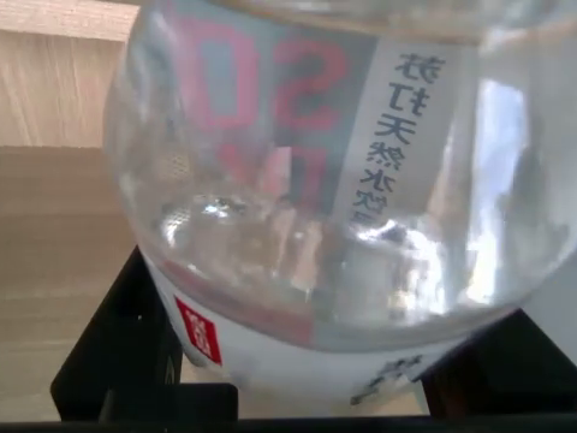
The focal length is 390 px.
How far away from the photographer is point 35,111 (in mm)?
424

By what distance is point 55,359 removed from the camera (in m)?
0.327

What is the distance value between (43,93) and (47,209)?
13.2 centimetres

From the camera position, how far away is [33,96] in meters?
0.411

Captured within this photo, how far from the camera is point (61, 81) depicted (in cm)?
40.6

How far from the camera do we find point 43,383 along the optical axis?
312mm

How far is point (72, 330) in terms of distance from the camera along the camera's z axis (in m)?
0.347

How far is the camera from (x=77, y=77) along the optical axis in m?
0.408

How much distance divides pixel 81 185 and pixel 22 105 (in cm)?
11.0

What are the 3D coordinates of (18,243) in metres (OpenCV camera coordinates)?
(-0.286, 0.029, 0.383)

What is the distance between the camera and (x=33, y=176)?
0.441 meters

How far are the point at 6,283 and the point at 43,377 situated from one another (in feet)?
0.347

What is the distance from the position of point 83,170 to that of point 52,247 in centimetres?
12.1

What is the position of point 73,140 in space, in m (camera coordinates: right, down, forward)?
(-0.274, -0.098, 0.469)

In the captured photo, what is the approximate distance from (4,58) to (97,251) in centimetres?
22.2

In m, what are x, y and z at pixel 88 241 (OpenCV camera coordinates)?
(-0.223, 0.027, 0.411)

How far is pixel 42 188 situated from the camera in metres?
0.435
